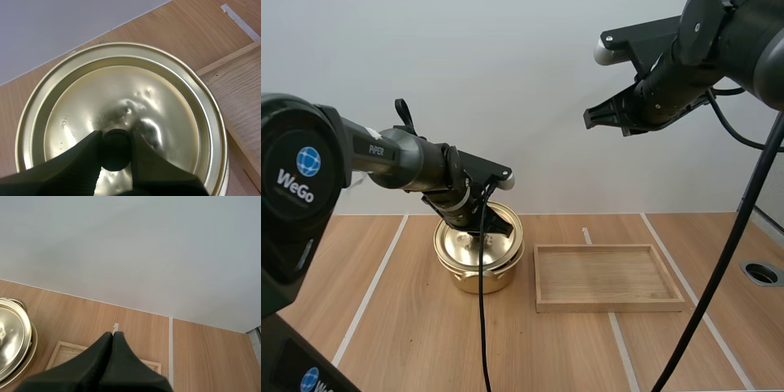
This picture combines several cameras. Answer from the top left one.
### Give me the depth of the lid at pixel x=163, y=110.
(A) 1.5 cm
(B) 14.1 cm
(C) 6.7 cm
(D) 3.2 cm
(B)

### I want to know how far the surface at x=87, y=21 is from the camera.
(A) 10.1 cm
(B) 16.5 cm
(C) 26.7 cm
(C)

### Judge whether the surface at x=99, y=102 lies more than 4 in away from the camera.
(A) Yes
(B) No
(A)

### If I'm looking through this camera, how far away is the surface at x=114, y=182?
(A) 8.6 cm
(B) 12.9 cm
(B)

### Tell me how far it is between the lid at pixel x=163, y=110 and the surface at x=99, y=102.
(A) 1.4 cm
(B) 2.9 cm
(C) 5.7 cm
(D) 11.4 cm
(C)

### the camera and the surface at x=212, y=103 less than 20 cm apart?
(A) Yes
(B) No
(A)

